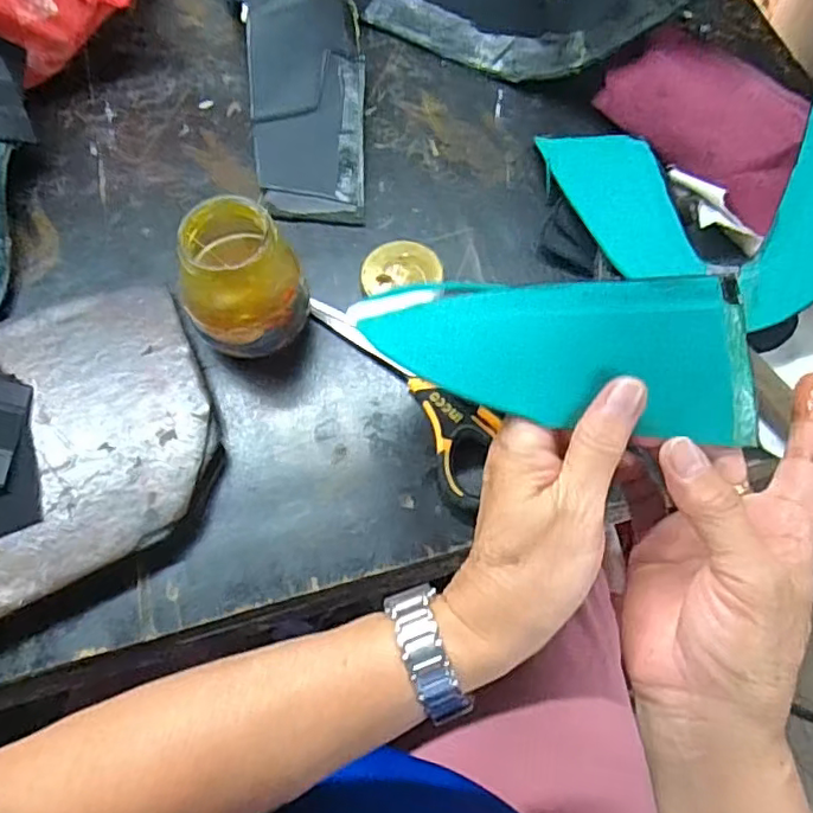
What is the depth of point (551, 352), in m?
0.27
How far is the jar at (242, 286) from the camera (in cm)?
38.5
